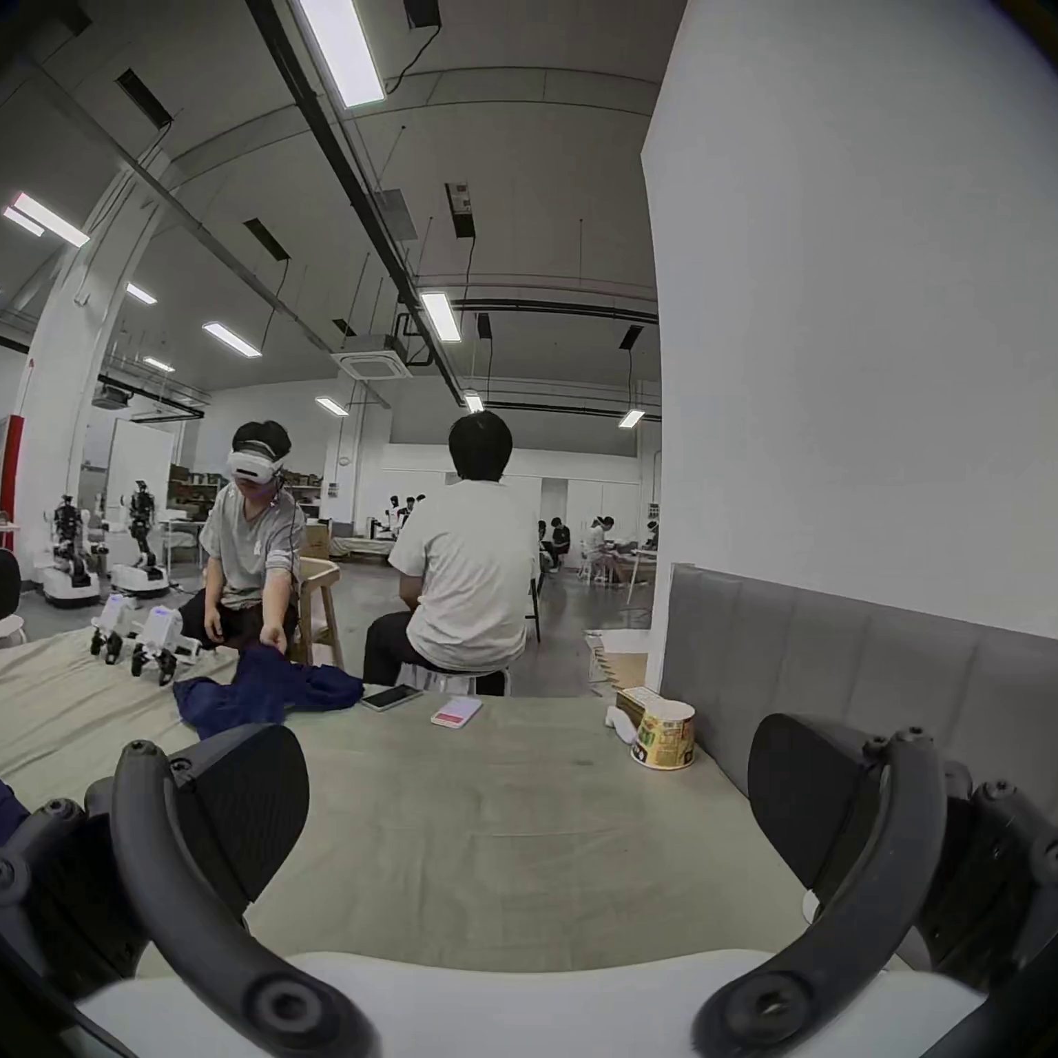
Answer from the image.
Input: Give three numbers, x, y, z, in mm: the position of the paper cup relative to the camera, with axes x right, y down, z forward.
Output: (266, 413, 642)
